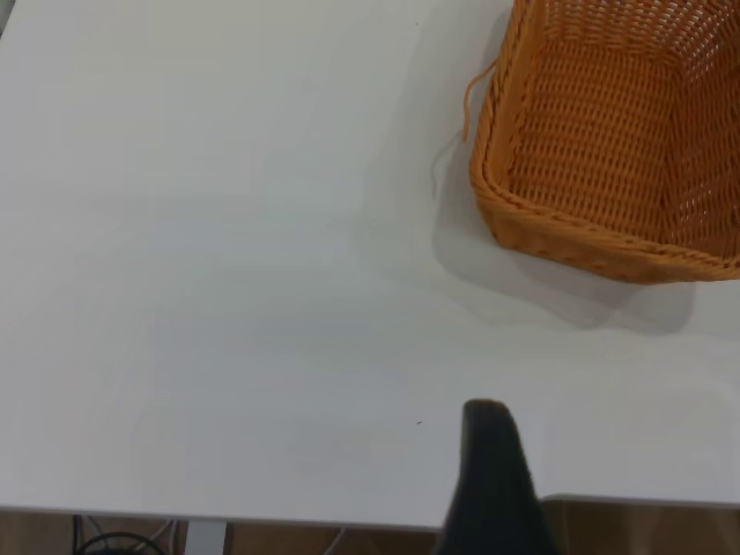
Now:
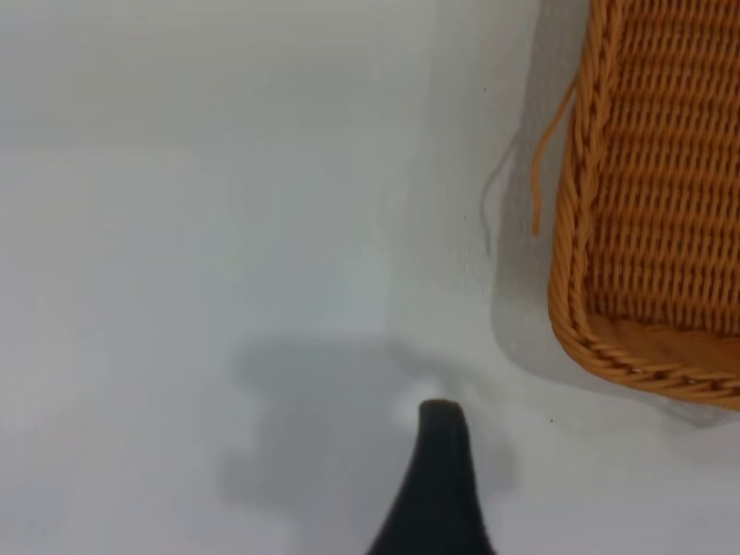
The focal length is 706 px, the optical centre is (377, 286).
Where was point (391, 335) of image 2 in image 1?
[357, 240]
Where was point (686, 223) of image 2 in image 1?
[574, 189]
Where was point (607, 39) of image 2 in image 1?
[517, 38]
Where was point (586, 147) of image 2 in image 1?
[500, 90]
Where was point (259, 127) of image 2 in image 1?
[279, 103]
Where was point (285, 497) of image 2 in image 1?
[259, 338]
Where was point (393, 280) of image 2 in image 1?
[363, 205]
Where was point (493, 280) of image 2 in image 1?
[435, 214]
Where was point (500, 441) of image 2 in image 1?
[431, 319]
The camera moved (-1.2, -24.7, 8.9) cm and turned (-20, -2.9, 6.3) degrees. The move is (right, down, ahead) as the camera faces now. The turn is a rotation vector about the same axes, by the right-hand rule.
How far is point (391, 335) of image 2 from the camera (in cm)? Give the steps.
Same point in image 1: (357, 240)
Lens distortion: small
With the camera's turn undone = (357, 240) rotated by (20, 2.9, -6.3) degrees = (373, -23)
Disparity in y = -23 - 335 = -358 px
Pixels from centre = -23 - 286 = -309 px
Depth = (focal length * move down - pixels from centre * move ahead) / disparity = (706 * (-24.7) - (-309) * 8.9) / (-358) = (-17438.2 - (-2750.1)) / (-358) = -14688.1 / (-358) = 41.0 cm
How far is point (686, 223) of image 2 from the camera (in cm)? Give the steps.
Same point in image 1: (574, 189)
Lens distortion: small
With the camera's turn undone = (574, 189) rotated by (20, 2.9, -6.3) degrees = (613, -118)
Disparity in y = -118 - 223 = -341 px
Pixels from centre = -118 - 286 = -404 px
Depth = (focal length * move down - pixels from centre * move ahead) / disparity = (706 * (-24.7) - (-404) * 8.9) / (-341) = (-17438.2 - (-3595.6)) / (-341) = -13842.6 / (-341) = 40.6 cm
